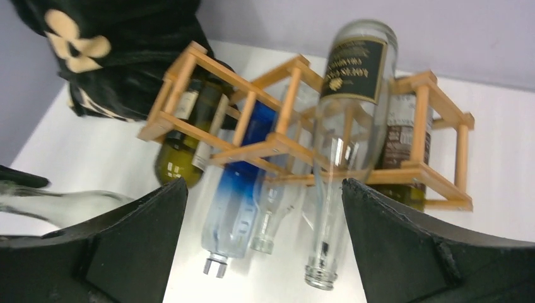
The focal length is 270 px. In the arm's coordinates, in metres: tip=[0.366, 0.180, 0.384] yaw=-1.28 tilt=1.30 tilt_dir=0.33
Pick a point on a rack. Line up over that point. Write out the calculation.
Rack: at (415, 172)
Spot straight below the gripper: (294, 243)
Gap right in the picture ≈ 0.134 m
Gap up in the picture ≈ 0.047 m
Picture right, in the arm's axes = (cos(yaw), sin(yaw)) = (cos(-1.28), sin(-1.28)) = (0.287, -0.958)
Picture up, in the arm's axes = (-sin(yaw), cos(yaw)) = (0.958, 0.287)
Move = gap right × picture right + gap up × picture up = 0.134 × (0.287, -0.958) + 0.047 × (0.958, 0.287) = (0.083, -0.115) m
New position = tip + move = (0.366, 0.180) + (0.083, -0.115) = (0.449, 0.065) m
Length of the move = √(0.083² + (-0.115)²) = 0.142 m
Lined up before the move (within 0.02 m)? 0.142 ≥ 0.02, so no
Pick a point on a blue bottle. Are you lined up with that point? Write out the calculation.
Blue bottle: at (229, 223)
Spot straight below the gripper: (294, 243)
Gap right in the picture ≈ -0.106 m
Gap up in the picture ≈ 0.029 m
Picture right, in the arm's axes = (cos(yaw), sin(yaw)) = (cos(-1.28), sin(-1.28)) = (0.287, -0.958)
Picture up, in the arm's axes = (-sin(yaw), cos(yaw)) = (0.958, 0.287)
Move = gap right × picture right + gap up × picture up = -0.106 × (0.287, -0.958) + 0.029 × (0.958, 0.287) = (-0.003, 0.110) m
New position = tip + move = (0.366, 0.180) + (-0.003, 0.110) = (0.363, 0.290) m
Length of the move = √((-0.003)² + 0.110²) = 0.110 m
Lined up (within 0.02 m)? 0.110 ≥ 0.02, so no
